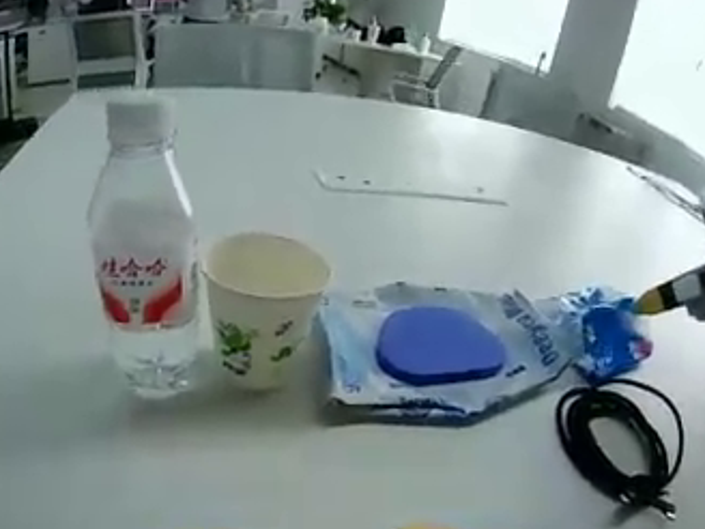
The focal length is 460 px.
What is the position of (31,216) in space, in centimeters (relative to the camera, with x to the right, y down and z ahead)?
(-34.6, -6.8, 40.5)

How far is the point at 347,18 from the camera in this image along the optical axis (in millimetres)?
3398

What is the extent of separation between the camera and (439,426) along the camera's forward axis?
27.9cm

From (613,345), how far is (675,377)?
0.355ft

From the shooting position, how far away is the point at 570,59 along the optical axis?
2.738 meters

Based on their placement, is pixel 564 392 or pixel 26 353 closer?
pixel 26 353

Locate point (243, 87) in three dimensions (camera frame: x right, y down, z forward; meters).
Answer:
(-0.278, -0.483, 1.128)

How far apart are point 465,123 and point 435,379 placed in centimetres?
98.7

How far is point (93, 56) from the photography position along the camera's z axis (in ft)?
7.061

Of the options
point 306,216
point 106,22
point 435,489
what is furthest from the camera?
point 106,22

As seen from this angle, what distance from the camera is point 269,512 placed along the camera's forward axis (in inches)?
8.07

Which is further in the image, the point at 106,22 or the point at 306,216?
the point at 106,22

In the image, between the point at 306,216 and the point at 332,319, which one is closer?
the point at 332,319

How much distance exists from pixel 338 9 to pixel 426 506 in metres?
3.786

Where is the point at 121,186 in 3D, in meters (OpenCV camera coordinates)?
(-0.102, -0.039, 0.183)

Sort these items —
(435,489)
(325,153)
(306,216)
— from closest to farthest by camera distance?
(435,489), (306,216), (325,153)

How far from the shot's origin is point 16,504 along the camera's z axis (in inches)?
6.50

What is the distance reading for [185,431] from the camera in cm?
23.6

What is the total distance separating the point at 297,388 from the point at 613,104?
3083mm

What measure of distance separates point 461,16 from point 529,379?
178.83 inches

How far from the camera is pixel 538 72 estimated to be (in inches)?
119.31

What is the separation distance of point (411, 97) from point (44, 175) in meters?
2.872

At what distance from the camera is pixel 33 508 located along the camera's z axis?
0.167 m
